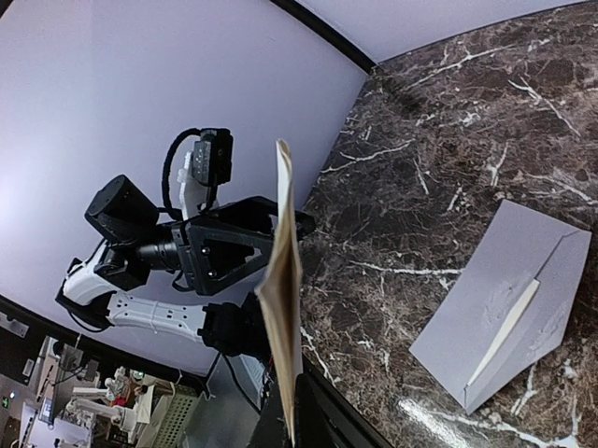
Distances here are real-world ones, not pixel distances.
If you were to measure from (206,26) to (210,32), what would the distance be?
0.018 meters

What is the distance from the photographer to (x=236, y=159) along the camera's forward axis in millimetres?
742

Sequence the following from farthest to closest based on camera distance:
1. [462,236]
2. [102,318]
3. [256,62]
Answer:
[256,62] > [102,318] > [462,236]

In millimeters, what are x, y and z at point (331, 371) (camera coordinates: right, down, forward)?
(62, 224, 450)

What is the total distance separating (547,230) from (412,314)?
197mm

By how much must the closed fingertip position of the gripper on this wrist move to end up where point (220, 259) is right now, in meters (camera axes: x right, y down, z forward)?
(-0.060, -0.023, 0.176)

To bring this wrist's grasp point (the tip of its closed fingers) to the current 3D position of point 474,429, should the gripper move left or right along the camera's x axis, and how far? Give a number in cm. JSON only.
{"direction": "right", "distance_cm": 18.4}

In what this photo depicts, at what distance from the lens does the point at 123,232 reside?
30.3cm

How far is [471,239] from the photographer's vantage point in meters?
0.354

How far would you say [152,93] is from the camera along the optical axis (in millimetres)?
642

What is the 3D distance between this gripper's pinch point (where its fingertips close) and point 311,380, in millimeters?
429

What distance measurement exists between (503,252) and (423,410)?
0.199 m

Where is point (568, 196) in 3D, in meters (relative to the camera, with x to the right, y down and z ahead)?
(0.302, -0.031, 0.256)

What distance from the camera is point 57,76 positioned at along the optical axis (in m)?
0.541

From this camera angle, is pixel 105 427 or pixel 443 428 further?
pixel 105 427

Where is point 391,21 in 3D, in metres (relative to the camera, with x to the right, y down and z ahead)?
(0.243, -0.484, 0.633)

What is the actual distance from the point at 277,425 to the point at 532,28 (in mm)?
628

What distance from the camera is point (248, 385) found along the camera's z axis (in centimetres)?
61.1

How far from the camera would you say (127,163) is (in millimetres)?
644

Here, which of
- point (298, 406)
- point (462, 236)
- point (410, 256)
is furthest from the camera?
point (410, 256)

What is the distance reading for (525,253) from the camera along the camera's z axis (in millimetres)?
280

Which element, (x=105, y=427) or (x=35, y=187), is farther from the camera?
(x=105, y=427)

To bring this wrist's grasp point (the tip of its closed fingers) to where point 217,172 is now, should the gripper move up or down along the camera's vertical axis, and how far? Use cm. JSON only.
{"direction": "up", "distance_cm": 10.2}

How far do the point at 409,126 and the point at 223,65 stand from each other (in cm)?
45.6

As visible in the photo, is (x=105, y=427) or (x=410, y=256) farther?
(x=105, y=427)

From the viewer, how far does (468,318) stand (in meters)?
0.308

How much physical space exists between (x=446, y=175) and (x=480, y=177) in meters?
0.062
